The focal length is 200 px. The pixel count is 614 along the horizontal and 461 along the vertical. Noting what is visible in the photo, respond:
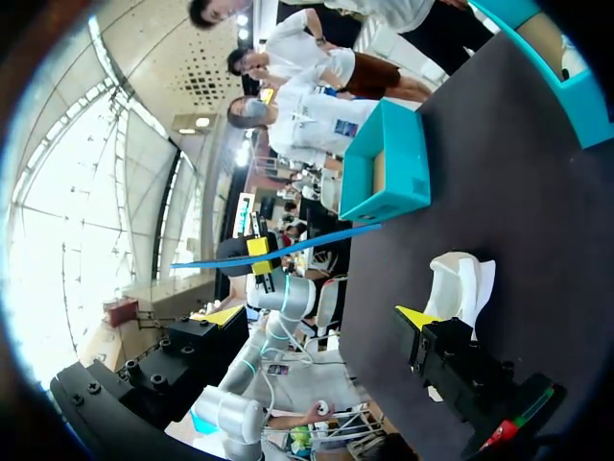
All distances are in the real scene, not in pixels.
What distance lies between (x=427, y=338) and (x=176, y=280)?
7437 millimetres

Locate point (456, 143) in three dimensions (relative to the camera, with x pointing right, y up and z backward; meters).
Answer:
(0.316, 0.216, -0.356)

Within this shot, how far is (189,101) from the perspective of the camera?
4.590m

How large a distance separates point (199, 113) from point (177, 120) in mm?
802

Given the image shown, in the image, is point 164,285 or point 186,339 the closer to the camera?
point 186,339

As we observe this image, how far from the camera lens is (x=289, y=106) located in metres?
0.884

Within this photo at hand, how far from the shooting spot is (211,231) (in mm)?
6811

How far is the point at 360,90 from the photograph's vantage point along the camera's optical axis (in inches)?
46.43

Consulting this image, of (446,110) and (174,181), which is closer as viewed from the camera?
(446,110)

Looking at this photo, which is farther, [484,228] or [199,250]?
[199,250]

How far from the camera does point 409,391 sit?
1.232 feet

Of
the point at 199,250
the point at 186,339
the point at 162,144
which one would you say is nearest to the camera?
the point at 186,339

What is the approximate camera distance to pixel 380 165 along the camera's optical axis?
753 millimetres

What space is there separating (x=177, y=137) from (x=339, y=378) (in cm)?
768.8

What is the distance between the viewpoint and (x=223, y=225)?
23.241 ft

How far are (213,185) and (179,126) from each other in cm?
260.9

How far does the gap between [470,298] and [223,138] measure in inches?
298.51

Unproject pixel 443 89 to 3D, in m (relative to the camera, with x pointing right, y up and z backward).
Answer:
(0.339, 0.403, -0.367)

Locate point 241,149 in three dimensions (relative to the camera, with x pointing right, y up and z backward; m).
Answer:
(-2.932, 3.217, -6.591)

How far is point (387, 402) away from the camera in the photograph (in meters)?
0.441

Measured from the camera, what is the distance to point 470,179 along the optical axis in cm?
32.2

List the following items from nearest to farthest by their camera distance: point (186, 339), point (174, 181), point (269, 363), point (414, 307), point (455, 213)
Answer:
1. point (186, 339)
2. point (455, 213)
3. point (414, 307)
4. point (269, 363)
5. point (174, 181)

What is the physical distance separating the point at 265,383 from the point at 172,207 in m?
6.691
